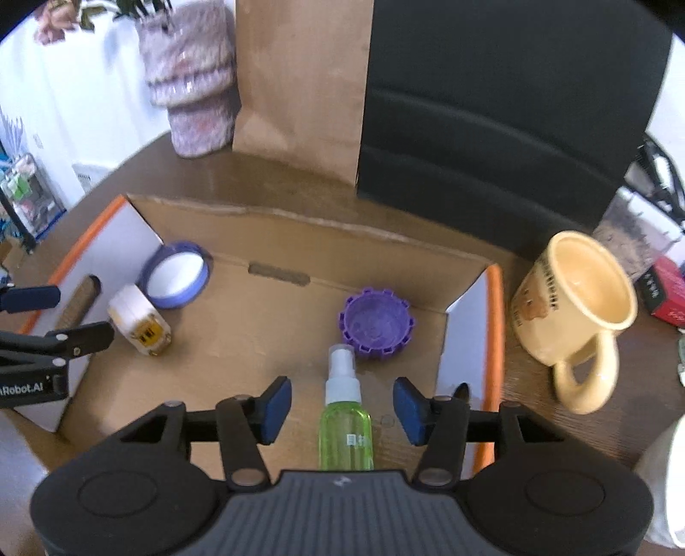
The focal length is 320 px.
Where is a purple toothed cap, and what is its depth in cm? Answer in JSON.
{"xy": [377, 323], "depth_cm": 22.3}
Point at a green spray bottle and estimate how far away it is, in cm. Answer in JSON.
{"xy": [346, 431], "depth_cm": 17.3}
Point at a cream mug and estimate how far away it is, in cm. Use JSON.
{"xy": [574, 312], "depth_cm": 17.9}
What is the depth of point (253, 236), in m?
0.244
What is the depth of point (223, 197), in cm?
33.9
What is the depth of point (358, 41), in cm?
23.1
